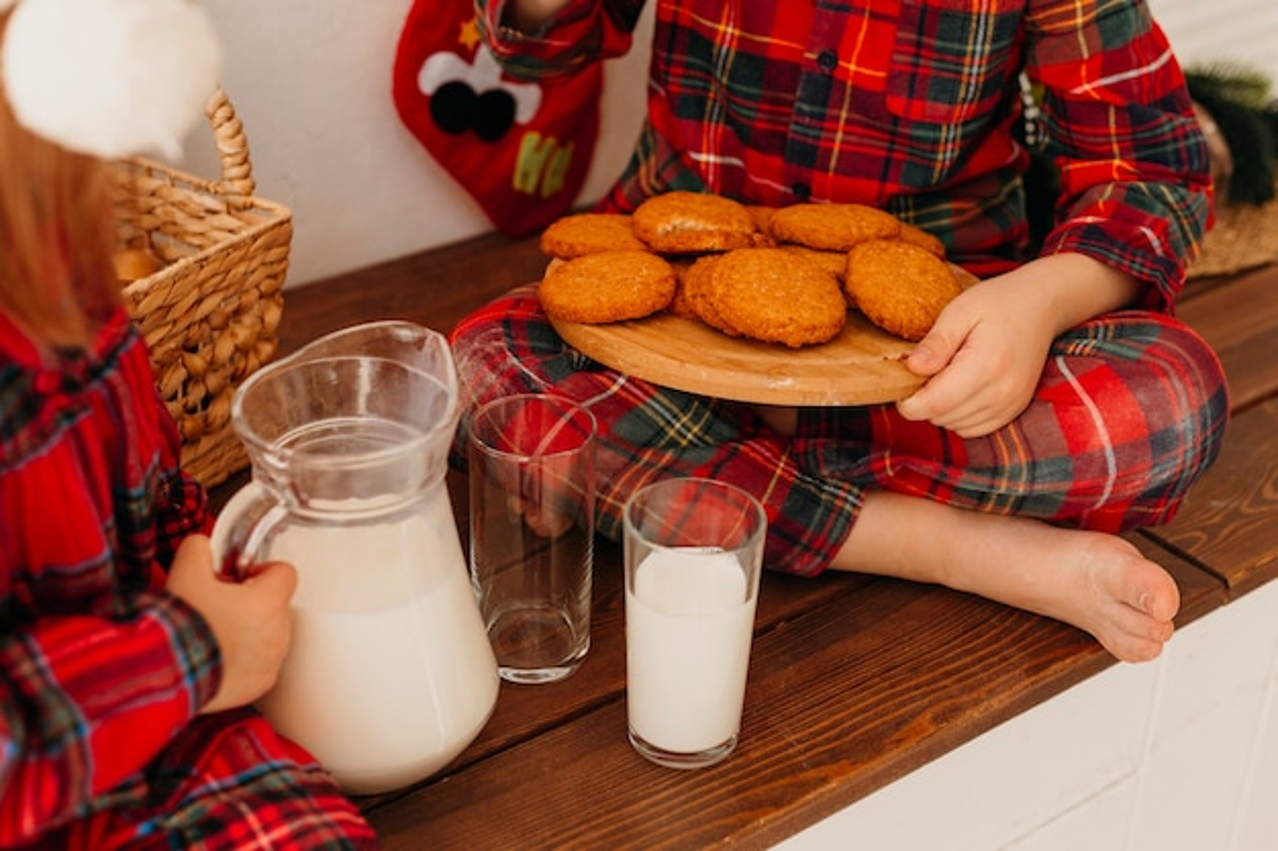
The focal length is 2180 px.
Operator: Looking at this photo, what's the depth of the glass pitcher of milk seen at (x=364, y=552) in millimetres? No need to be exact. Number only.
Robot: 1019
Operator: What's the spatial distance between the point at (x=689, y=17) and the oatmeal cookie seen at (x=776, y=296) in millimetres? No need to be exact. Number only.
Robot: 321
Operator: Between the glass of milk seen at (x=689, y=617) and the point at (x=689, y=17), which is nearer the lens?
Robot: glass of milk seen at (x=689, y=617)
Operator: Distance, the glass of milk seen at (x=689, y=617) to the glass pitcher of milk seen at (x=364, y=552) in millimetres? No need to be exact. Number only.
Robot: 165
Operator: How far away from the viewer does the oatmeal cookie seen at (x=776, y=296) sit in millimetres? No need to be exact. Number only.
Robot: 1211
Operator: I want the depth gap: how far behind the point at (x=17, y=464) is the point at (x=609, y=594) in millimetres? No need to be exact. Number only.
Robot: 344
Operator: Checking: how far is the point at (x=782, y=362) from my camera right now in millimetres? No need to be exact. Number only.
Robot: 1199
